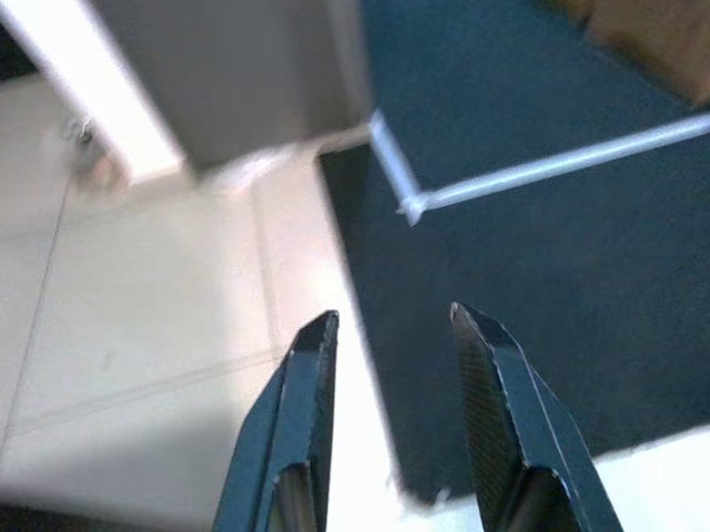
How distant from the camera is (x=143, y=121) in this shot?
1.02 metres

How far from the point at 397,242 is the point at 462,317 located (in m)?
0.88

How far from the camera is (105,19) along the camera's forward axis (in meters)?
0.87

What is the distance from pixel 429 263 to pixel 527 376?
0.87 meters

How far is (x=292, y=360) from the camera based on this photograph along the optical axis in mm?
87

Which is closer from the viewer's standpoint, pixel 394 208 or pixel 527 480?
pixel 527 480

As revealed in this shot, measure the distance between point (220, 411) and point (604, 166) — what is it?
0.95m

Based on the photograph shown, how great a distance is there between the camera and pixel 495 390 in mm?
77

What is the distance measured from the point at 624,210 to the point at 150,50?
1.03m

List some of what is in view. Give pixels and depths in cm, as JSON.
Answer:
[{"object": "black mat", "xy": [533, 255], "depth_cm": 90.9}]

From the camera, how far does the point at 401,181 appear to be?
3.537 feet

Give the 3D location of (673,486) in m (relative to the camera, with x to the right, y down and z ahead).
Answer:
(0.454, 0.314, 0.653)

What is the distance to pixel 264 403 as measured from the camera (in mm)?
80

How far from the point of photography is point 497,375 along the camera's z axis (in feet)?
0.26

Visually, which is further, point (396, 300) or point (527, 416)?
point (396, 300)

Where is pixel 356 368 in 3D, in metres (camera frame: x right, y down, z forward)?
(-0.003, 0.186, 0.834)

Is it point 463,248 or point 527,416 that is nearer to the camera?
point 527,416

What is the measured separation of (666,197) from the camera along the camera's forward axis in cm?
93.8
